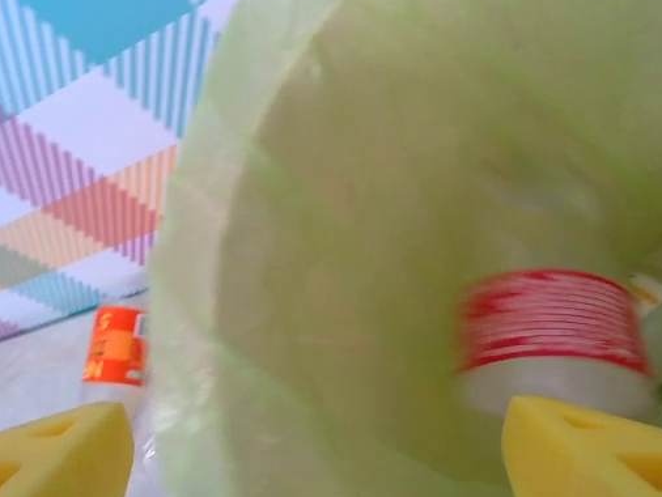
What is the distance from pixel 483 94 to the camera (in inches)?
8.19

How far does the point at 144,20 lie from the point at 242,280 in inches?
9.90

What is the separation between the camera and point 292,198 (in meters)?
0.15

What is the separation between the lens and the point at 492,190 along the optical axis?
0.24m

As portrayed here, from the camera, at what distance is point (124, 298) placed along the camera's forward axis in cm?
61.9

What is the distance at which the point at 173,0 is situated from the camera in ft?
0.99

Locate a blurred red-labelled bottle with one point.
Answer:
[555,335]

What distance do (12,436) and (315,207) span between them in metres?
0.11

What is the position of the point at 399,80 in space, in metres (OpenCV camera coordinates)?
(0.025, -0.061, 0.184)

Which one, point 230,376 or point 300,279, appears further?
point 300,279

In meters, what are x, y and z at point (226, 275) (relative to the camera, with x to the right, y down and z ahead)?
(-0.026, 0.007, 0.129)

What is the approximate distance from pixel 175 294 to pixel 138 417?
45.7 centimetres

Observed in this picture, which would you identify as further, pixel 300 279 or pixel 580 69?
pixel 580 69

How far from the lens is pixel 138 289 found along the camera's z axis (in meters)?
0.62

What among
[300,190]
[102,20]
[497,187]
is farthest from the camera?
[102,20]

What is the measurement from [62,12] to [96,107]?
0.261 ft

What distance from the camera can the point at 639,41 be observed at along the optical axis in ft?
0.68

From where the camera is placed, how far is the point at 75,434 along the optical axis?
2.98 inches
